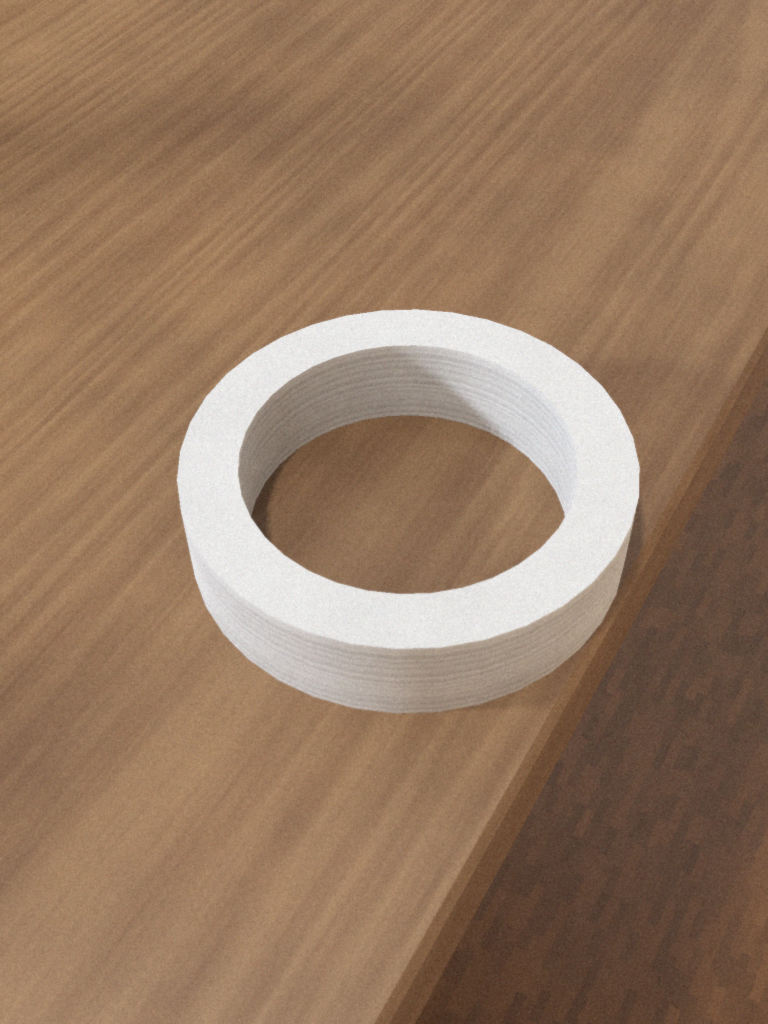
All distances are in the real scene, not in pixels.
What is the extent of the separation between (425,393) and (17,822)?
0.462 feet

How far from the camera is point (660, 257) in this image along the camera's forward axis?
14.06 inches

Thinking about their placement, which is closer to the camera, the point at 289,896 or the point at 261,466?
the point at 289,896

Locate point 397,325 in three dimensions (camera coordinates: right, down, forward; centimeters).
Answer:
(0.3, -4.6, 30.2)

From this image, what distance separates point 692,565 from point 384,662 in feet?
3.967

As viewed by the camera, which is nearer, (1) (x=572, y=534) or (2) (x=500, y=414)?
(1) (x=572, y=534)

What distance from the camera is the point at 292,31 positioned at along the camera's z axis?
0.447m

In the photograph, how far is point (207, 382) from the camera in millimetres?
325

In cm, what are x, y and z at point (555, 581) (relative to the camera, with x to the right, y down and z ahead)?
(3.5, 1.4, 24.9)

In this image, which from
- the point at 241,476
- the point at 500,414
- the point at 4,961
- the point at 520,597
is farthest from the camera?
the point at 500,414

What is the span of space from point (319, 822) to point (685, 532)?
4.087ft

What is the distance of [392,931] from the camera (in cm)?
22.7

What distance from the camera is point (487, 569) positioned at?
28.2 cm

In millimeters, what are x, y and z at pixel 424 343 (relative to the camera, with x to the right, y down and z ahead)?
(10, -41, 298)

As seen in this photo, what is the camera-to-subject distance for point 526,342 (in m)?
0.297

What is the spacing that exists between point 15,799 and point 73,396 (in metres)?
0.117

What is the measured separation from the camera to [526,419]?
0.297 m

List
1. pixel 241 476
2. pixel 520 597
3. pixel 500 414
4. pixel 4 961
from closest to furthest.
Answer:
pixel 4 961 < pixel 520 597 < pixel 241 476 < pixel 500 414

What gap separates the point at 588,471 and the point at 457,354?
49 mm

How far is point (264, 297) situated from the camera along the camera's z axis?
1.140 ft

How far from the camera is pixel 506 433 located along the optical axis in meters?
0.307

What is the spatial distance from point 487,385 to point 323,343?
0.042 meters

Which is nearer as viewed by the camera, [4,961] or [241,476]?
[4,961]
